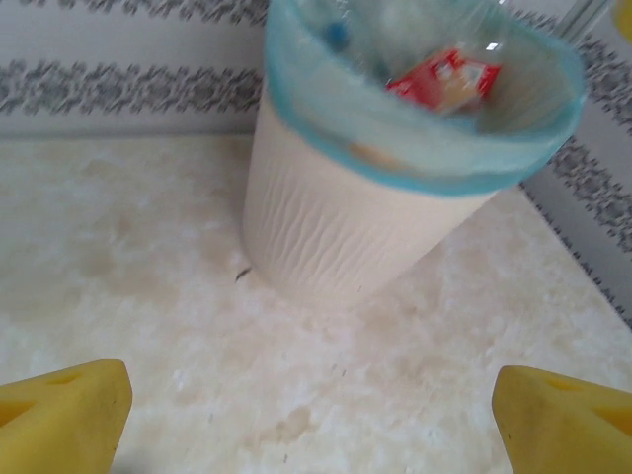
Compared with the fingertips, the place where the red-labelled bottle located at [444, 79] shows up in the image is higher.
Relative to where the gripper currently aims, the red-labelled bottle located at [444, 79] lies 115 millimeters right and 50 millimeters up.
